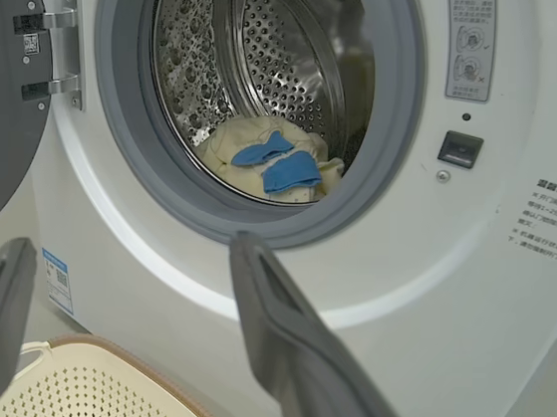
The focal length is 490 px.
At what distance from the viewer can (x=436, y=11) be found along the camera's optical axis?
336 mm

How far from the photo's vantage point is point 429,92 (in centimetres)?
36.0

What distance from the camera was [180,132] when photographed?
0.590m

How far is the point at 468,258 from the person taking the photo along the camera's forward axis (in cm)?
37.6

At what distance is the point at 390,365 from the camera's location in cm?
44.6

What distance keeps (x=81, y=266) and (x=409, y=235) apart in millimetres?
439

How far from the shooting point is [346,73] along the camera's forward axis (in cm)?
73.8

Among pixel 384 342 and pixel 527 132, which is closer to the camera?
pixel 527 132

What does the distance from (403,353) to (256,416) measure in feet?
0.710

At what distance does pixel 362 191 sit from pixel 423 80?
93mm

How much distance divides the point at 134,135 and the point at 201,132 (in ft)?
0.557

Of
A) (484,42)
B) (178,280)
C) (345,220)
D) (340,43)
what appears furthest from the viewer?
(340,43)

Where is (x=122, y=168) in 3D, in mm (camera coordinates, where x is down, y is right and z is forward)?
(-46, -178, 551)

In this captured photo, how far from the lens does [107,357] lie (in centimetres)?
57.5

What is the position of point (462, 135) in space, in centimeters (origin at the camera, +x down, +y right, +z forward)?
(-4.8, 11.4, 36.0)

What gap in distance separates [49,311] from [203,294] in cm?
38.3

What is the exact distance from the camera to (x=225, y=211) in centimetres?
52.7

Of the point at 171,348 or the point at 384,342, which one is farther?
the point at 171,348

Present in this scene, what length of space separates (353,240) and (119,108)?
0.273m

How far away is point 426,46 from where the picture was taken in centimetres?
34.8

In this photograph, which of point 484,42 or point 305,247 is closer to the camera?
point 484,42

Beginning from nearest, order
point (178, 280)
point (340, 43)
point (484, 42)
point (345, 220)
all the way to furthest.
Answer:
point (484, 42)
point (345, 220)
point (178, 280)
point (340, 43)

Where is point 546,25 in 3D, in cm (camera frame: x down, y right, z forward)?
(-9.8, 13.8, 30.1)
